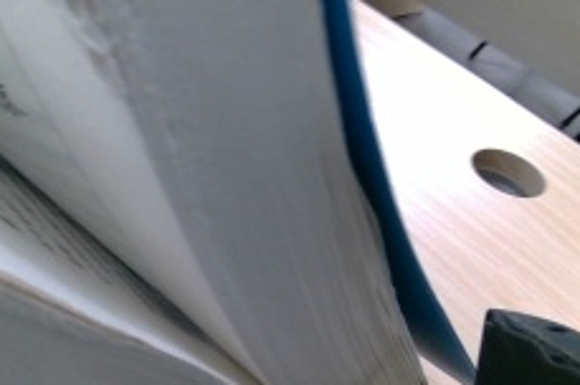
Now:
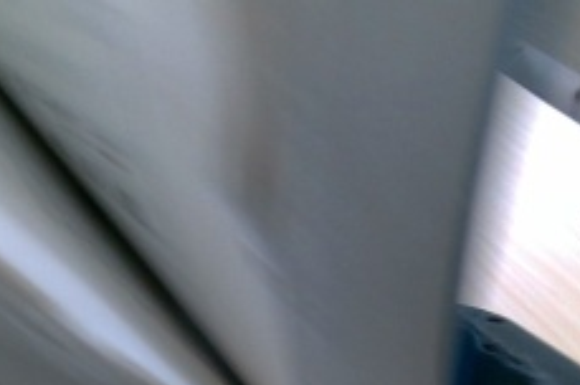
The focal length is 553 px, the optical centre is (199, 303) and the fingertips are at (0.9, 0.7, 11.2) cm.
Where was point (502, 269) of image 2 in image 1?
[404, 211]
